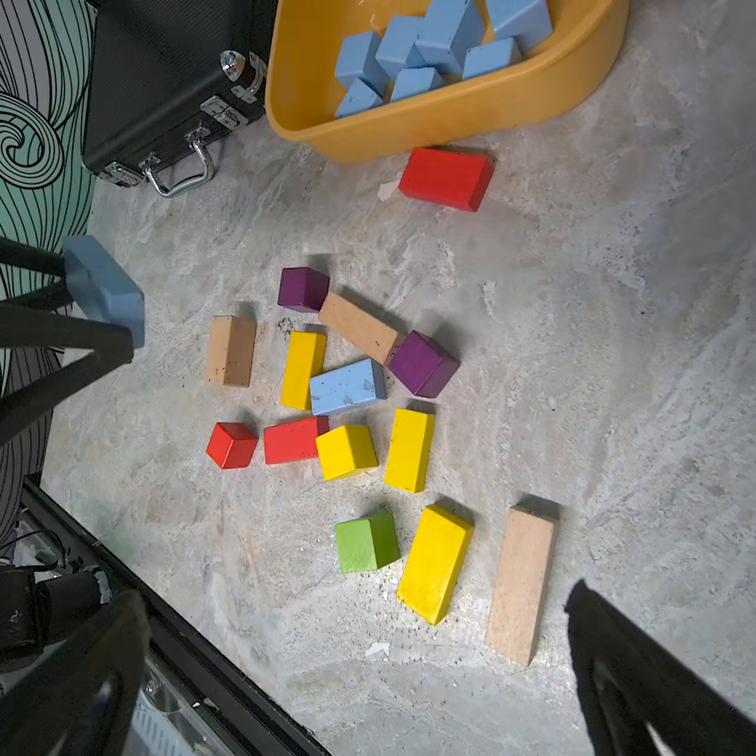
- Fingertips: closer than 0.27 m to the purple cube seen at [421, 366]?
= Yes.
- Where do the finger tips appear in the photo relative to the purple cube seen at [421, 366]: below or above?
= Below.
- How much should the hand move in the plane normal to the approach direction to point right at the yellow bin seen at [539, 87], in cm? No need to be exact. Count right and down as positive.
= [+10, -11]
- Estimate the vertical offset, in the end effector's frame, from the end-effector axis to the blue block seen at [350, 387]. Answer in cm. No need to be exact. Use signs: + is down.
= +6
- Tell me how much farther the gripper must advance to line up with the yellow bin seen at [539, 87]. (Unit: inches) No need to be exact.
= 8
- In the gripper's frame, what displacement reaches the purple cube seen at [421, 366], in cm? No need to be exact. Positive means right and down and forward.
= [+5, +3, +18]
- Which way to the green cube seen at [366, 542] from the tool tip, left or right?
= right
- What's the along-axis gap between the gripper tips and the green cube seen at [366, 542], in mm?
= 140
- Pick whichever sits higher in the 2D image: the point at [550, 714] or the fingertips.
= The fingertips.
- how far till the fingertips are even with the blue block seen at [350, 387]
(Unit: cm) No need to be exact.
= 22
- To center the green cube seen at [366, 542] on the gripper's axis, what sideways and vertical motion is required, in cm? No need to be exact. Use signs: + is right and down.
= [+1, +13]
